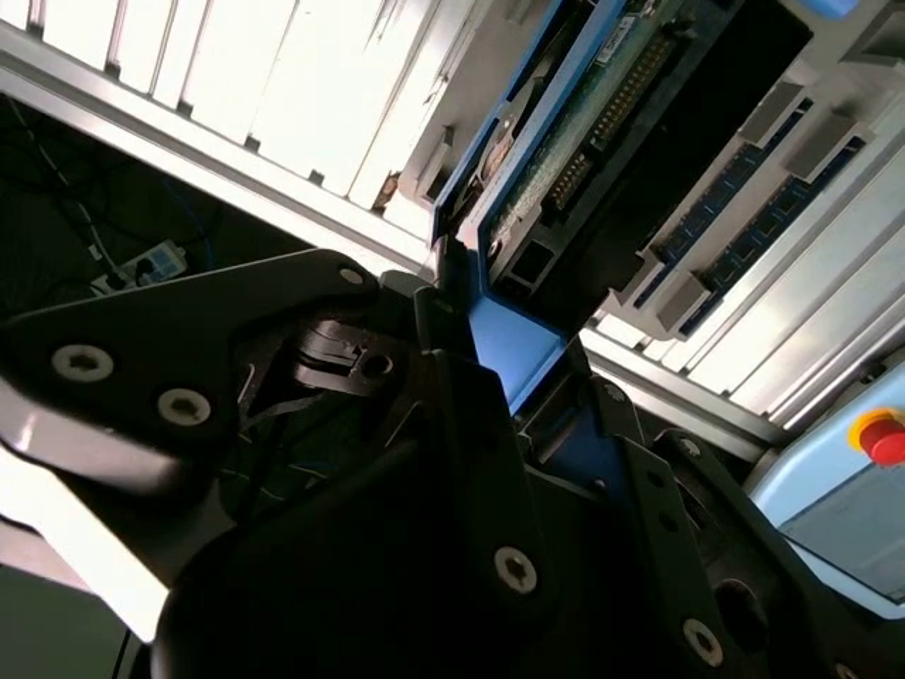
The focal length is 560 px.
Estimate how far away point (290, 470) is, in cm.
147.3
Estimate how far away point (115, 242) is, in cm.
120.9
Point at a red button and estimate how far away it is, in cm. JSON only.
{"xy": [881, 439], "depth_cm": 35.4}
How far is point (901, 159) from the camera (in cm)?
31.6
